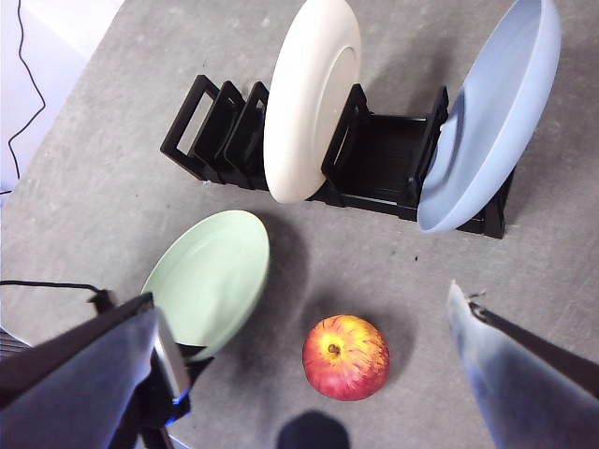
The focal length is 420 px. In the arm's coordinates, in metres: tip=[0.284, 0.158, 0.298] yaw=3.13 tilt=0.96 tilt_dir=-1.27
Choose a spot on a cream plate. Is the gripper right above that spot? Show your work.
Cream plate: at (309, 94)
Where the gripper would land: (436, 406)
Error right in the picture ≈ -0.043 m
Error up in the picture ≈ 0.212 m
Picture right, in the arm's axes = (cos(yaw), sin(yaw)) = (cos(3.13), sin(3.13)) = (-1.000, 0.012)
Picture up, in the arm's axes = (-sin(yaw), cos(yaw)) = (-0.012, -1.000)
Move = error right * picture right + error up * picture up = -0.043 * (-1.000, 0.012) + 0.212 * (-0.012, -1.000) = (0.040, -0.213) m
Target = tip + move = (0.284, 0.158) + (0.040, -0.213) = (0.324, -0.055) m
Length of the move = sqrt(0.040^2 + (-0.213)^2) = 0.217 m
Lined up (within 0.02 m)? 0.217 >= 0.02, so no
